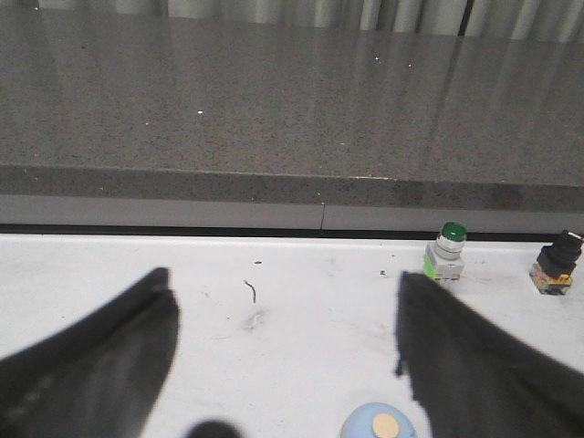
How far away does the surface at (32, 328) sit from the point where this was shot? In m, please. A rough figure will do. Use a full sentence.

In this image, the depth of the surface at (32, 328) is roughly 0.42 metres.

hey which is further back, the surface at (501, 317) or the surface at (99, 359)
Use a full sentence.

From the camera's viewpoint, the farther of the surface at (501, 317) and the surface at (99, 359) is the surface at (501, 317).

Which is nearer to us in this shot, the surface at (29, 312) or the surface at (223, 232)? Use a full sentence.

For the surface at (29, 312) versus the surface at (223, 232), closer to the camera is the surface at (29, 312).

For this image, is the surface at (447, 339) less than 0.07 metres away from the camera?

no

